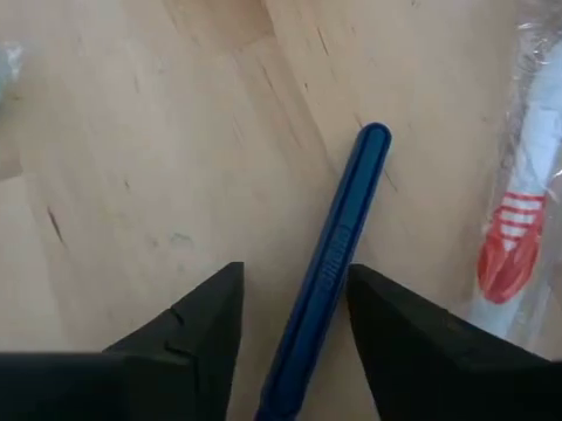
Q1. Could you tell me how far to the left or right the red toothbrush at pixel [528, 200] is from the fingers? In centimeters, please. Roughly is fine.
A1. Right by 7 centimeters

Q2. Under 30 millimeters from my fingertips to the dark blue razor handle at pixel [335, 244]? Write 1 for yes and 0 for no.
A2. 1

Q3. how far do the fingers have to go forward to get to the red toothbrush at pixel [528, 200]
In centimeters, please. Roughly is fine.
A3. 1 centimeter

